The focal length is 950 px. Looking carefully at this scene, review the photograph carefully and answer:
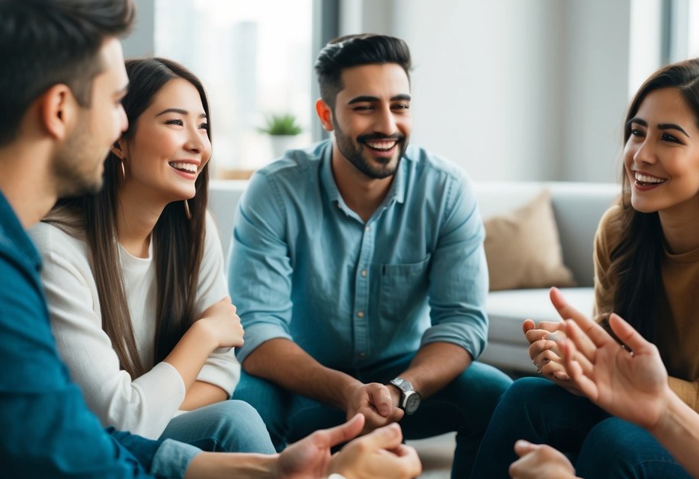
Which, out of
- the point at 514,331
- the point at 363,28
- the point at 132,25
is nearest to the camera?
the point at 132,25

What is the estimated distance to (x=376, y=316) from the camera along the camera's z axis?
256cm

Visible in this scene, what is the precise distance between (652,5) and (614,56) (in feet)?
1.08

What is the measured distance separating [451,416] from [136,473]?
1.37 meters

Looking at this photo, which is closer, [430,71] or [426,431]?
[426,431]

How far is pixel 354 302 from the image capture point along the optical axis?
255 cm

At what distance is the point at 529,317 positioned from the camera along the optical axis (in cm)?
350

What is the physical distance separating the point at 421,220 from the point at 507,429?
2.53 feet

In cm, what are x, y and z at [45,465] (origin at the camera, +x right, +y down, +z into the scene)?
(-32, 24, 101)

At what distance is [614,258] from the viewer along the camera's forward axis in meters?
2.21

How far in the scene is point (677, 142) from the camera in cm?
206

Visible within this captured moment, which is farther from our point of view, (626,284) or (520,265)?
(520,265)

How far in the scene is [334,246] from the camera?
2585mm

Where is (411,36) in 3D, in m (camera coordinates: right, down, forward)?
(0.32, -1.04, 4.84)

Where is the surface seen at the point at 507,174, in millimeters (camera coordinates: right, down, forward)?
(850, -353, 5081)

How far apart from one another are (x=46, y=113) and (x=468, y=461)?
165 centimetres

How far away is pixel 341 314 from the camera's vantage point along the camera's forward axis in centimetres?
255

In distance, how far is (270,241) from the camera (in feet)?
8.32

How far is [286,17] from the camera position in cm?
472

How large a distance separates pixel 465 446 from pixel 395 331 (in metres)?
0.36

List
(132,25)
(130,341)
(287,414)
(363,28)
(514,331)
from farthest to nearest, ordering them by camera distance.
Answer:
(363,28), (514,331), (287,414), (130,341), (132,25)

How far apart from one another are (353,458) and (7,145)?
592 millimetres
